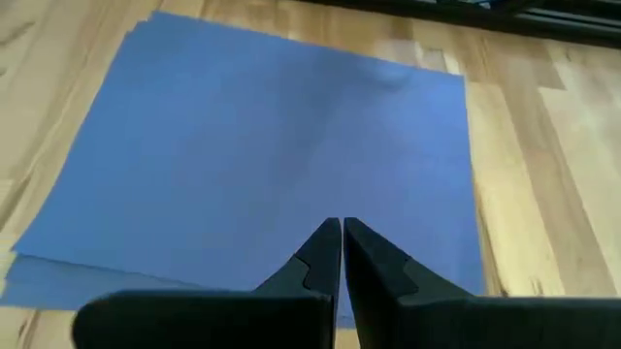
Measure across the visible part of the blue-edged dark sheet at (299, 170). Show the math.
Physical span ≈ 29.1 cm
Opposite edges: (79, 131), (473, 202)
Span in the image = √((473 - 79)² + (202 - 131)²) = 400 px
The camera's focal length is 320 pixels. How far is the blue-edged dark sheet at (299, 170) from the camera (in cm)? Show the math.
Depth = focal length × physical span / span in the image = 320 × 29.1 / 400 = 23.3 cm
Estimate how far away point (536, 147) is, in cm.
26.9
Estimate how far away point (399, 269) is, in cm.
6.7
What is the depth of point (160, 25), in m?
0.27
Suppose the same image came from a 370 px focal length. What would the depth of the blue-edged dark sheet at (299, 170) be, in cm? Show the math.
Depth = focal length × physical span / span in the image = 370 × 29.1 / 400 = 26.9 cm
